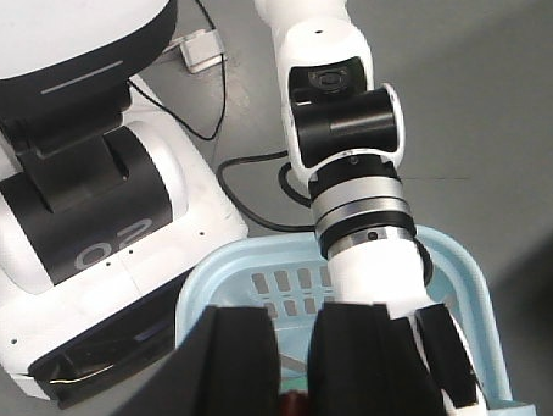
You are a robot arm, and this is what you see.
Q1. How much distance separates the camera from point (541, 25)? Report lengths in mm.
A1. 1717 mm

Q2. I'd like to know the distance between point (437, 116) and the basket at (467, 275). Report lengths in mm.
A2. 1172 mm

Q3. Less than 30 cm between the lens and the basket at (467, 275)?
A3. no

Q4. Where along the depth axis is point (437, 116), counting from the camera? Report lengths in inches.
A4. 60.7 in

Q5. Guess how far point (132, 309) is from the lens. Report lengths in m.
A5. 0.964 m

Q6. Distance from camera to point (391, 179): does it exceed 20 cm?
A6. yes

